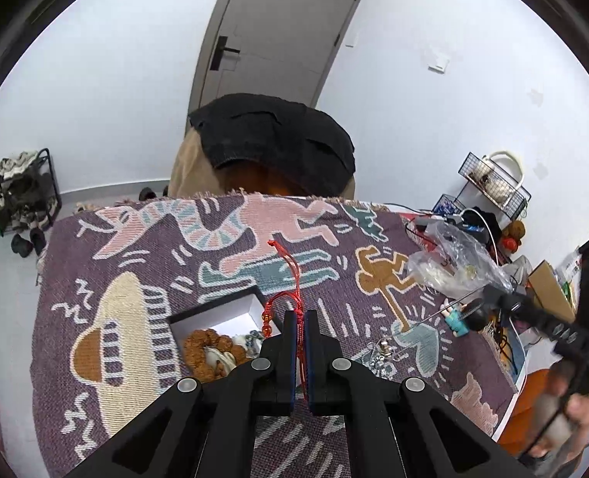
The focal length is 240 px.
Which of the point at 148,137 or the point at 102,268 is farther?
the point at 148,137

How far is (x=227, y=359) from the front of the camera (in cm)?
19.6

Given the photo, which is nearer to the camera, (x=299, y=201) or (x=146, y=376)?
(x=146, y=376)

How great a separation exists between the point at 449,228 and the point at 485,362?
323 millimetres

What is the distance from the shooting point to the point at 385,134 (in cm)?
108.4

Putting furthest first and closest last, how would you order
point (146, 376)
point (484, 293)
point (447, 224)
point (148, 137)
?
point (148, 137) → point (447, 224) → point (146, 376) → point (484, 293)

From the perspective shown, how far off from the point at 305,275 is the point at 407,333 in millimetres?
194

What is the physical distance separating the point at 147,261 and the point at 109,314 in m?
0.096

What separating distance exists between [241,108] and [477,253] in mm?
661

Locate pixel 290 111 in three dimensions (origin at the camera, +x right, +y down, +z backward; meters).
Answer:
(-0.013, -0.354, -0.593)

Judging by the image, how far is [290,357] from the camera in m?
0.085

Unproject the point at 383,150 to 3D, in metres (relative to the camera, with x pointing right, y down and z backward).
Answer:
(0.458, -0.467, -1.116)

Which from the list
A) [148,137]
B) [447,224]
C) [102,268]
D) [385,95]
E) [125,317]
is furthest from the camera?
[148,137]

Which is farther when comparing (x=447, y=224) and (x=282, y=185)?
(x=282, y=185)

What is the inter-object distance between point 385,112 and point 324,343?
4.231 ft

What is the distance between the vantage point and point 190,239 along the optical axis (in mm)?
343

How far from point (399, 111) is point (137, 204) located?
1177 mm

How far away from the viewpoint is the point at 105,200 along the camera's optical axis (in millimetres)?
1275

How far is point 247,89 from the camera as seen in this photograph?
130.0 centimetres

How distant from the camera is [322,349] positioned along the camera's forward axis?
87 millimetres

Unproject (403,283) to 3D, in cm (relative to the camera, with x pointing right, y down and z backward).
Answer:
(21.2, 8.4, -42.2)

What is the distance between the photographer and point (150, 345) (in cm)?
21.0

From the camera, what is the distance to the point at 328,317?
31.8cm
